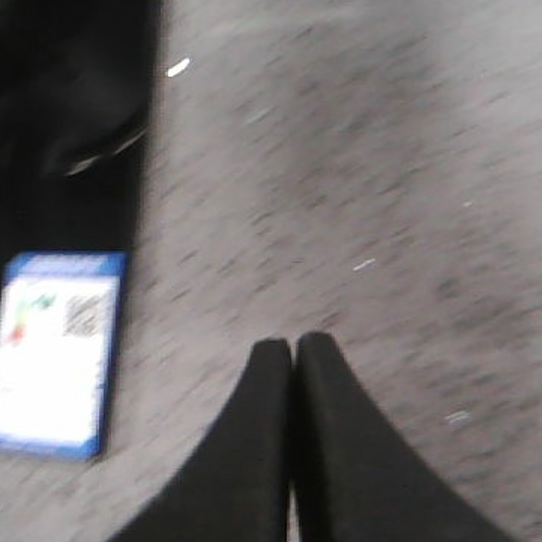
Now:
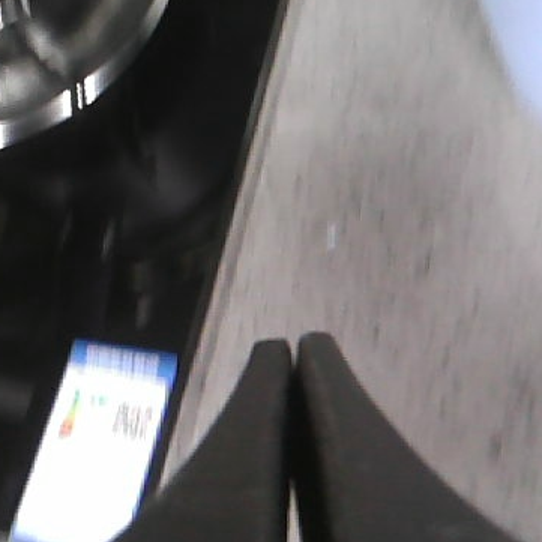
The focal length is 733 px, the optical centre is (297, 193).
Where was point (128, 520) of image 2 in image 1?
[90, 411]
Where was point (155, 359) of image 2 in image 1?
[101, 260]
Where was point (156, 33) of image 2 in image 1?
out of view
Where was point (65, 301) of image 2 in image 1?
out of view
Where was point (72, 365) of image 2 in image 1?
[15, 278]
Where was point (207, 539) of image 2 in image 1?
on the gripper
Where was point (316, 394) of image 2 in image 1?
on the gripper
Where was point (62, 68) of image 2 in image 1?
out of view
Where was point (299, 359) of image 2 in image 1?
on the gripper
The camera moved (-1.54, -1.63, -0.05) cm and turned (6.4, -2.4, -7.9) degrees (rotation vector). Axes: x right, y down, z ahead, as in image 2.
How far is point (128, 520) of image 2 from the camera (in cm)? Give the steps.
Same point in image 1: (90, 411)
Lens distortion: small
Without the rotation = (90, 411) rotated by (-6.4, 2.4, 7.9) degrees = (81, 470)
Disparity in y = 470 - 520 = -50 px
Pixels from centre = 470 - 193 = 277 px
Depth = (focal length · move down - pixels from centre · move ahead) / disparity = (733 · (-1.63) - 277 · (-0.05)) / (-50) = (-1194.79 - (-13.85)) / (-50) = -1180.94 / (-50) = 23.6 cm
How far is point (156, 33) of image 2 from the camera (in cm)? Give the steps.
Same point in image 1: out of view, so can't triangulate
Depth by eye ≈ 35.0 cm
